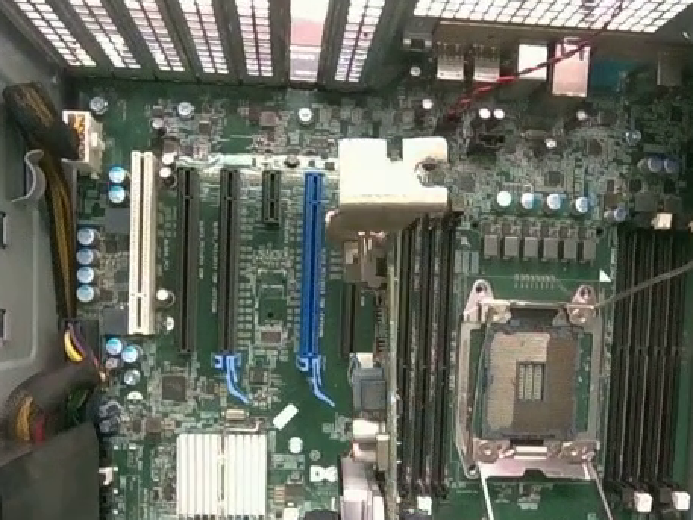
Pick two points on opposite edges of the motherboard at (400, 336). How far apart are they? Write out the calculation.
Real span ≈ 30.6 cm
Edge pixels: (100, 335), (691, 338)
Apparent span = √((691 − 100)² + (338 − 335)²) = 591 px
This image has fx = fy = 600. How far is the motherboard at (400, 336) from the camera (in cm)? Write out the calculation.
Distance from the camera = focal length × real span ÷ apparent span = 600 × 30.6 ÷ 591 = 31.1 cm
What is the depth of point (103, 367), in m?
0.291
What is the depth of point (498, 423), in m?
0.308
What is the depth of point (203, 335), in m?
0.296
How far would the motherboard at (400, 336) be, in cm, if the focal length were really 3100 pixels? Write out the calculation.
Distance from the camera = focal length × real span ÷ apparent span = 3100 × 30.6 ÷ 591 = 160.5 cm
